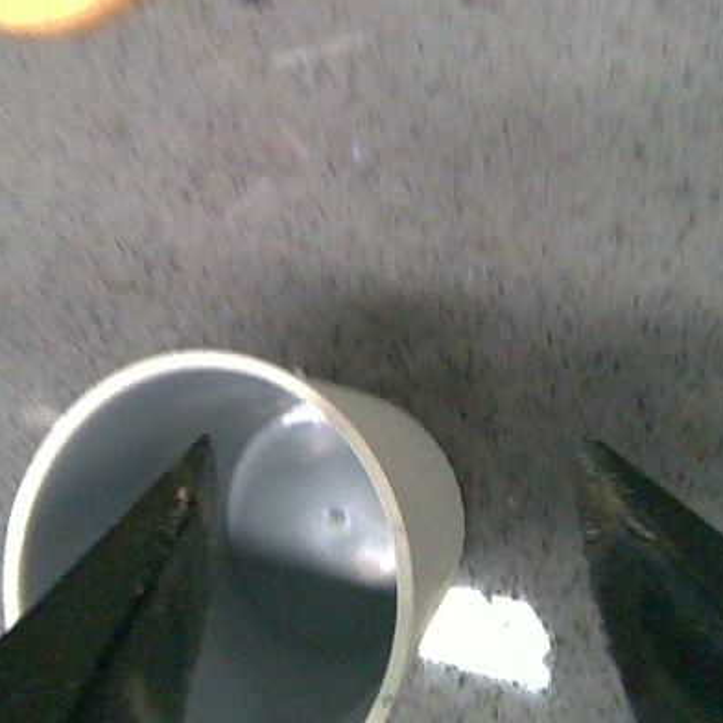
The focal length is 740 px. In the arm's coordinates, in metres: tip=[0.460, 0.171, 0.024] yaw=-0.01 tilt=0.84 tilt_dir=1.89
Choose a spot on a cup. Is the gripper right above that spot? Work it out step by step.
Cup: pixel (340, 528)
Going straight down, the gripper lands at: (484, 469)
Offset right in the picture ≈ -0.041 m
Offset up in the picture ≈ -0.017 m
Picture right, in the arm's axes = (cos(yaw), sin(yaw)) = (cos(-0.01), sin(-0.01)) = (1.000, -0.010)
Picture up, in the arm's axes = (-sin(yaw), cos(yaw)) = (0.010, 1.000)
Move = offset right × picture right + offset up × picture up = -0.041 × (1.000, -0.010) + (-0.017) × (0.010, 1.000) = (-0.041, -0.017) m
Goal = tip + move = (0.460, 0.171) + (-0.041, -0.017) = (0.419, 0.154) m
Distance to move = √((-0.041)² + (-0.017)²) = 0.044 m
Lined up (within 0.02 m)? 0.044 ≥ 0.02, so no
